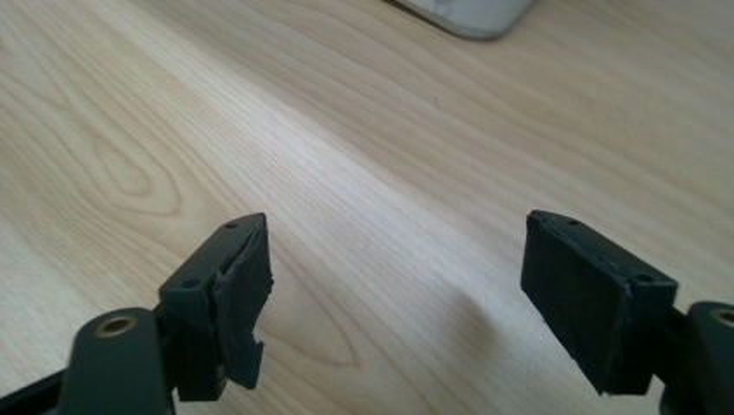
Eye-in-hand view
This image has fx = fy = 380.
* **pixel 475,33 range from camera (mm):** 179
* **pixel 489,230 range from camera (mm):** 136
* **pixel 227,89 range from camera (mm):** 158
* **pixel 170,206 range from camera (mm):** 132
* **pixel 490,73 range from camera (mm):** 173
